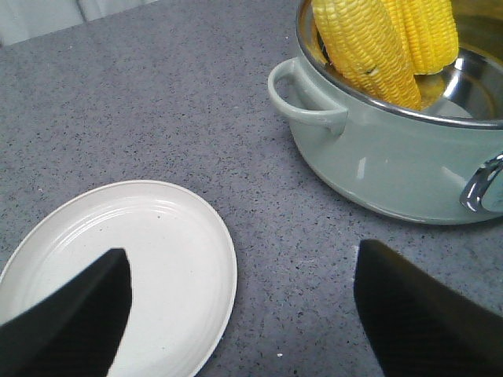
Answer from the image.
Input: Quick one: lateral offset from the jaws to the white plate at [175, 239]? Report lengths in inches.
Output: 2.3 inches to the left.
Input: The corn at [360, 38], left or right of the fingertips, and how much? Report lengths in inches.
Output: 3.2 inches to the right.
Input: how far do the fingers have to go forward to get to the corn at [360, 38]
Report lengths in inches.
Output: 6.7 inches.
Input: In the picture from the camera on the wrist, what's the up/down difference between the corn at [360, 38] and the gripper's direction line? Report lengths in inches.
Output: 2.3 inches up.
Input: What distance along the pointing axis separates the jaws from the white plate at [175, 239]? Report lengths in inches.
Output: 8.2 inches.
